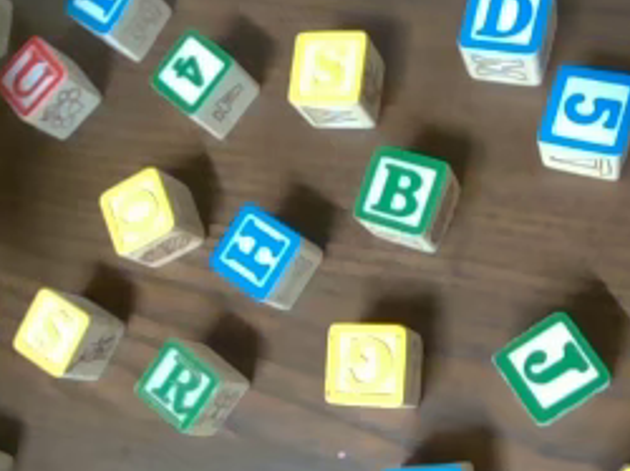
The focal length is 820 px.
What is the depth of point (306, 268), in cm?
34.0
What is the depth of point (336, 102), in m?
0.323
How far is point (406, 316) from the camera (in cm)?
33.3
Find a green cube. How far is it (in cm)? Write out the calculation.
Pixel: (406, 200)
Edge pixels: (364, 184), (453, 213)
Size in the image = √((453 − 364)² + (213 − 184)²) = 94 px
Real size ≈ 3.6 cm
Depth = focal length × real size / size in the image = 820 × 3.6 / 94 = 31.4 cm
